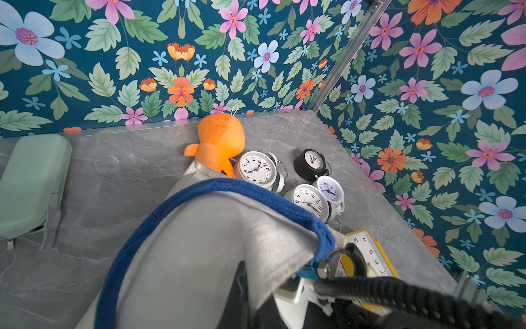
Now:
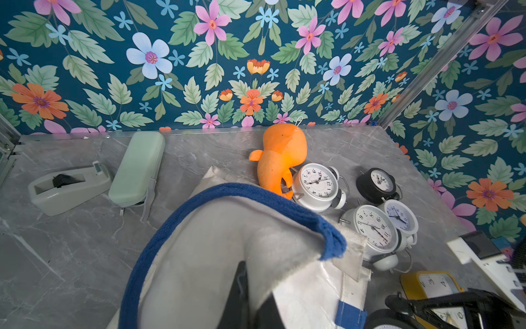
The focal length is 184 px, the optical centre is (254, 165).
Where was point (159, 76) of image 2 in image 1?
[45, 61]
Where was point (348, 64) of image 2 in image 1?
[276, 51]
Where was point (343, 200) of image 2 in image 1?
[282, 183]
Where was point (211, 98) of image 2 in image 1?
[129, 89]
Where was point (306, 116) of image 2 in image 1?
[243, 104]
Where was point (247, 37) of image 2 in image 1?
[161, 17]
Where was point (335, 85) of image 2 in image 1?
[266, 73]
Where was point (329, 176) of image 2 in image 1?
[268, 162]
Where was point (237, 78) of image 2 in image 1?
[159, 65]
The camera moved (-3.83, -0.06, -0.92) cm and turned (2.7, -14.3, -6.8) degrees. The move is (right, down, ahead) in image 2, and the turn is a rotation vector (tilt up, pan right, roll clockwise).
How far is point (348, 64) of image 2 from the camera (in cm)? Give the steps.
Same point in image 1: (276, 51)
Lens distortion: small, but non-square pixels can throw off triangulation
Estimated depth ≈ 53.1 cm
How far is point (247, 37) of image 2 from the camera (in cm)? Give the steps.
Same point in image 1: (161, 17)
Lens distortion: small, but non-square pixels can throw off triangulation
Estimated depth ≈ 41.5 cm
